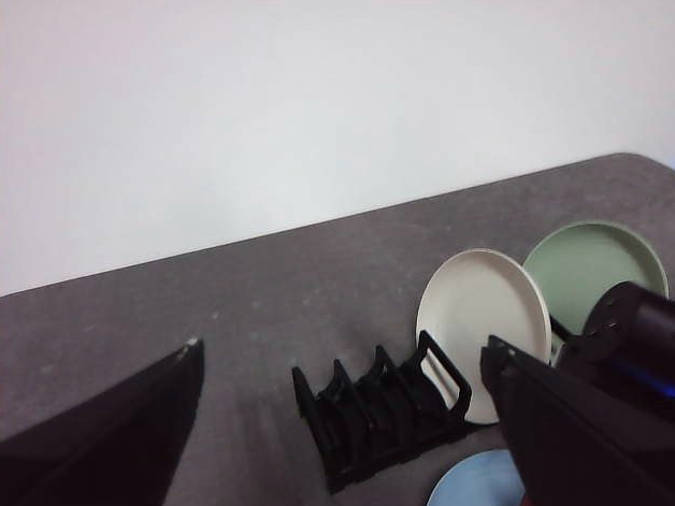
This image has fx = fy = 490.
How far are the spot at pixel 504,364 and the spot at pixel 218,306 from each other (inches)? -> 27.9 inches
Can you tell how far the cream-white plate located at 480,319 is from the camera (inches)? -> 23.3 inches
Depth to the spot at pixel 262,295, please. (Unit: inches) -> 31.6 inches
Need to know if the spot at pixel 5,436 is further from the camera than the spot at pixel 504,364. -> Yes
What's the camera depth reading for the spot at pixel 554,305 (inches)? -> 25.8 inches
